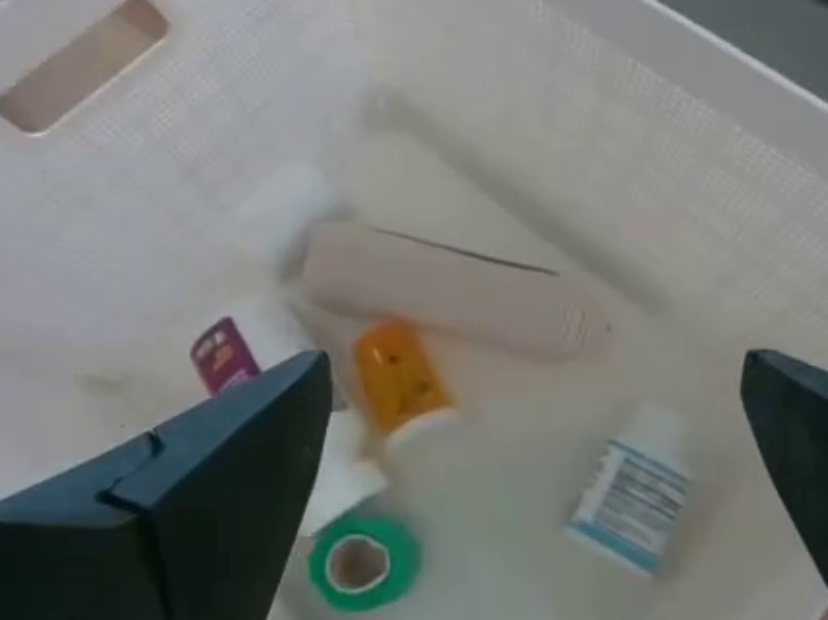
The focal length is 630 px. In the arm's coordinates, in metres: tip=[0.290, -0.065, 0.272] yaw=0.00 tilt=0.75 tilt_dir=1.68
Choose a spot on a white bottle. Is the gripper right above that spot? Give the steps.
White bottle: pixel (634, 500)
Spot straight below the gripper: (560, 494)
Offset right in the image: about 0.041 m
Offset up in the image: about -0.004 m
Image right, in the arm's axes = (cos(yaw), sin(yaw)) = (cos(0.00), sin(0.00)) = (1.000, 0.000)
Image up, in the arm's axes = (-sin(yaw), cos(yaw)) = (0.000, 1.000)
Move = offset right * image right + offset up * image up = 0.041 * (1.000, 0.000) + (-0.004) * (0.000, 1.000) = (0.041, -0.004) m
Goal = tip + move = (0.290, -0.065) + (0.041, -0.004) = (0.331, -0.069) m
Length of the move = sqrt(0.041^2 + (-0.004)^2) = 0.041 m
Lined up (within 0.02 m)? 0.041 >= 0.02, so no
